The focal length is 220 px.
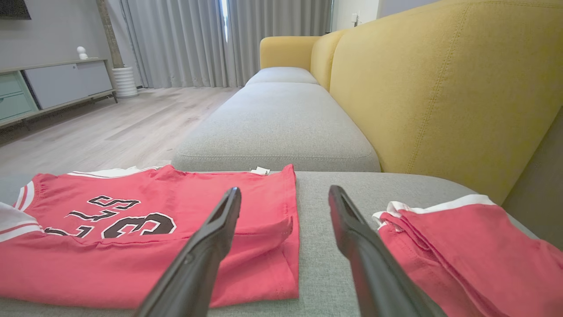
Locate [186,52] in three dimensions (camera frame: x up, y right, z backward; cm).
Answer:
(187.7, -144.7, -324.6)

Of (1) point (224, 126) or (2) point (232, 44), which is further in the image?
(2) point (232, 44)

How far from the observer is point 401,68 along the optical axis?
0.514 meters

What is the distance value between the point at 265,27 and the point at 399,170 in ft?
10.943

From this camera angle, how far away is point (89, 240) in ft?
0.728

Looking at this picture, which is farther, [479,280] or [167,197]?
[167,197]

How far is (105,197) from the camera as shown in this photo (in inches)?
11.82

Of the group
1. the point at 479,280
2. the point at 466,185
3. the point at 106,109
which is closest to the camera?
the point at 479,280

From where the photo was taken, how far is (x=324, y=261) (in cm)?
21.4

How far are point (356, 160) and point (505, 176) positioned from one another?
34.3cm

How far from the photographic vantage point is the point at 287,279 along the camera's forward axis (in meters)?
0.191

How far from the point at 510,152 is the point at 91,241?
0.745 m

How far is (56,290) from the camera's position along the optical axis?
177 mm

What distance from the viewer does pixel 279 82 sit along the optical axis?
4.412ft

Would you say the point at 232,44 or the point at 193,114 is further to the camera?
the point at 232,44

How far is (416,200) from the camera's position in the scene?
1.035 ft

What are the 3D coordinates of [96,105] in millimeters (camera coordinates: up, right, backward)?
(832, -2192, -2489)

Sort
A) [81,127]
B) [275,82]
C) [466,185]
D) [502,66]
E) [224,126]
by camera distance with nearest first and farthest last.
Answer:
[502,66]
[466,185]
[224,126]
[275,82]
[81,127]

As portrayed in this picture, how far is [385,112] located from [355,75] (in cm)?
37.8

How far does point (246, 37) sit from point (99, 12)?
1.802m

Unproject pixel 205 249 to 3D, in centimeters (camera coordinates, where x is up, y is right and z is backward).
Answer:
(-2.6, -2.7, -7.7)

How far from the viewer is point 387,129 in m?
0.564

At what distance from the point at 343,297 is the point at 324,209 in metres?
0.119
